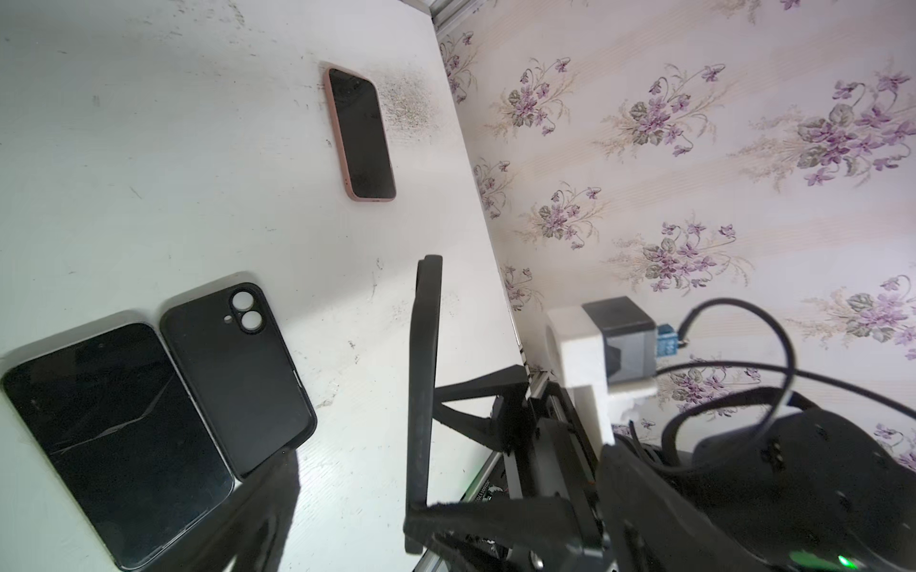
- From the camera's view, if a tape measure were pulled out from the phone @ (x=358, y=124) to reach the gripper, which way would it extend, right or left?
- right
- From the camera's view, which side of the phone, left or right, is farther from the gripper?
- left
